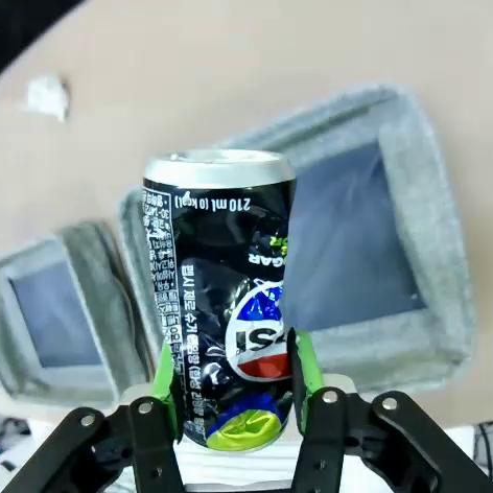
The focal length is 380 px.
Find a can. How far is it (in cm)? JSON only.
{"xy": [215, 204], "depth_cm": 10.1}
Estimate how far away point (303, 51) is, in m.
0.316
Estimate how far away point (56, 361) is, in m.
0.556
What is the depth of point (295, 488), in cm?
7.3
